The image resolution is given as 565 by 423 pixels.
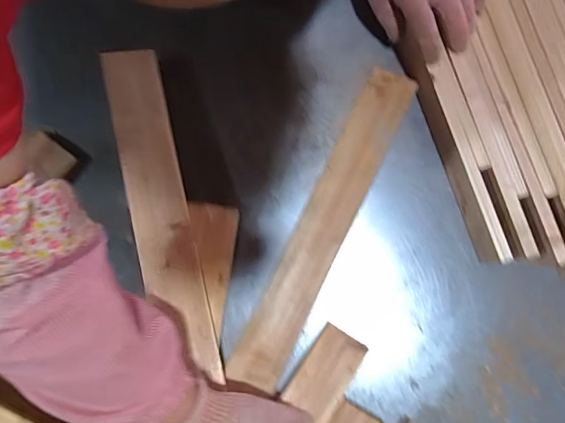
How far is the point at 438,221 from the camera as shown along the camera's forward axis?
51.9cm

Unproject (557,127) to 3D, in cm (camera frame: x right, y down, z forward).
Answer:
(32.1, -9.8, 47.5)

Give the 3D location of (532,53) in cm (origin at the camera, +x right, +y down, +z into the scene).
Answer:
(30.0, -18.9, 49.4)

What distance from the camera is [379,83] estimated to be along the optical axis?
21.26 inches

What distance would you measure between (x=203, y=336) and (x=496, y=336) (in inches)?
13.44

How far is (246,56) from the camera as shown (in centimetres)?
56.4

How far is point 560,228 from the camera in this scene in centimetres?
45.0

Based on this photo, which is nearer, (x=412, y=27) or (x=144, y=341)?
(x=144, y=341)

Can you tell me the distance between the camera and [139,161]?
1.624 ft

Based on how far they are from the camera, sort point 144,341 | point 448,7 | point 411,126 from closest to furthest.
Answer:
point 144,341 → point 448,7 → point 411,126

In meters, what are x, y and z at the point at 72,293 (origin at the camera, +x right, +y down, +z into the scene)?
(-0.156, 0.062, 0.333)

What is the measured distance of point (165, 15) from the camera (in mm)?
568

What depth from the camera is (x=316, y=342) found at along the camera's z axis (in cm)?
48.9

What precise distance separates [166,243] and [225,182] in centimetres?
11.3

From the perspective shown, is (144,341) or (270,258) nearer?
(144,341)

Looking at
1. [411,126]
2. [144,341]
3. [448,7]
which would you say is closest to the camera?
[144,341]

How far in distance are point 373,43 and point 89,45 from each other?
13.67 inches

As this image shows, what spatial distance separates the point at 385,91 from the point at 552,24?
0.714ft

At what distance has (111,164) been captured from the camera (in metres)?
0.55

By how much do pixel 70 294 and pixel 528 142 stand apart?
1.585 feet

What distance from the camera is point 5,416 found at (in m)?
0.41

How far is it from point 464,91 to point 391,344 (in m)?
0.31

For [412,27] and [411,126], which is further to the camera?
[411,126]
